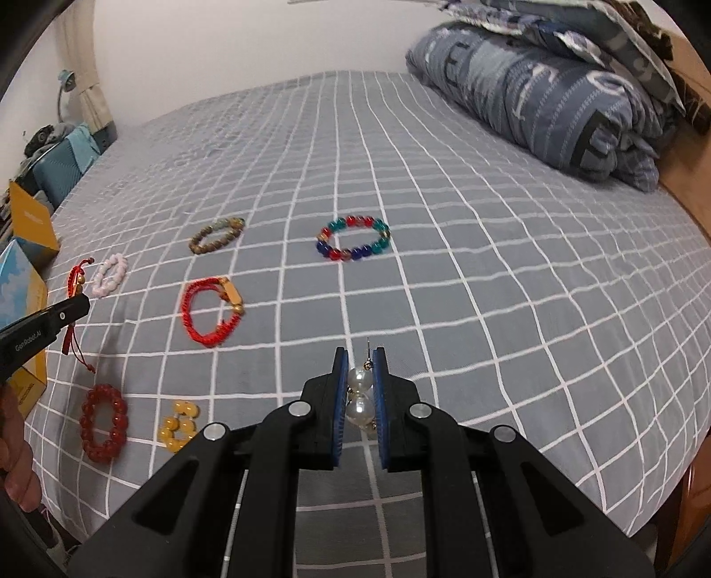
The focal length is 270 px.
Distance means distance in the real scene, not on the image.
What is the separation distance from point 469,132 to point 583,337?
53.1 centimetres

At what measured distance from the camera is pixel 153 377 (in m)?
0.158

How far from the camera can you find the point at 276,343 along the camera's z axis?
18.2 cm

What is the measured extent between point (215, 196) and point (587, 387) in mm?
470

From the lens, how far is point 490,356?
0.169 metres

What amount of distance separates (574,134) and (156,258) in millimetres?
637

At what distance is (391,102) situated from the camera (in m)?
0.666

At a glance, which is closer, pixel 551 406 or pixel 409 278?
pixel 551 406

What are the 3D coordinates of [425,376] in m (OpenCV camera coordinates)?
(0.040, 0.055, 0.164)

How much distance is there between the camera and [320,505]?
11.1cm

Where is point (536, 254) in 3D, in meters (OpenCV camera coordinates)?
(0.170, -0.035, 0.228)

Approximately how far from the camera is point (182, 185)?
0.389 meters

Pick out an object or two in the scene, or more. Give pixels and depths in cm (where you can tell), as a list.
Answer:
- multicoloured bead bracelet (353, 239)
- dark red bead bracelet (103, 423)
- pearl earring (359, 394): 10.6 cm

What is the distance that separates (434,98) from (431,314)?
0.818 meters

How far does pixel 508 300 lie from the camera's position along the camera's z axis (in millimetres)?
198

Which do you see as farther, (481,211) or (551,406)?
(481,211)

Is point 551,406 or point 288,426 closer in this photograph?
point 288,426

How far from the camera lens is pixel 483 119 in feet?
1.863
